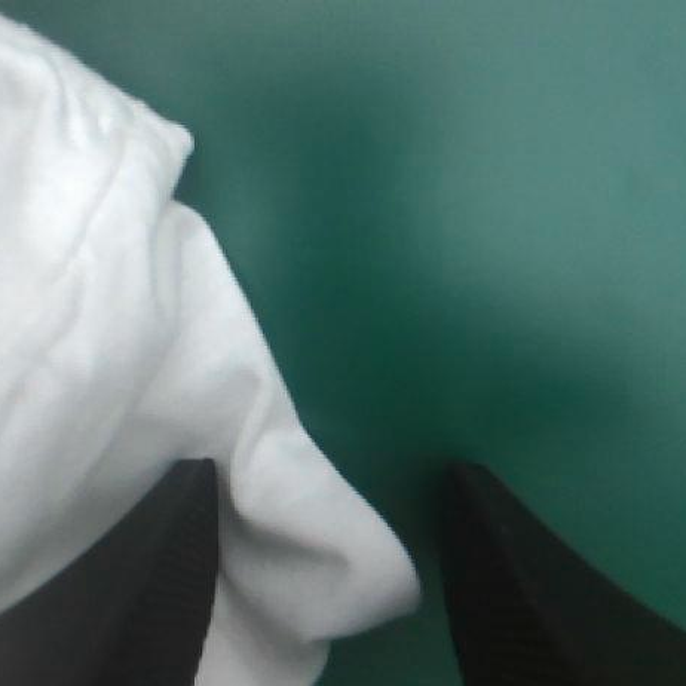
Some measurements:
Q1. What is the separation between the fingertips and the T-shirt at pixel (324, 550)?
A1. 0.6 cm.

